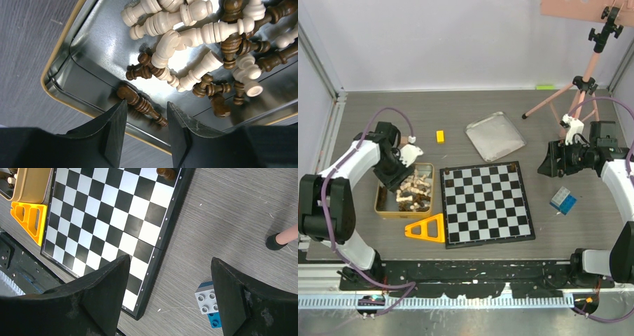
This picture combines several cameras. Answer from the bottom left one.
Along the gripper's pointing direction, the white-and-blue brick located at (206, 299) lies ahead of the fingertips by 0.3 inches.
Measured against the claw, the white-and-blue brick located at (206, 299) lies right.
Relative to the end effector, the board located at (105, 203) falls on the left.
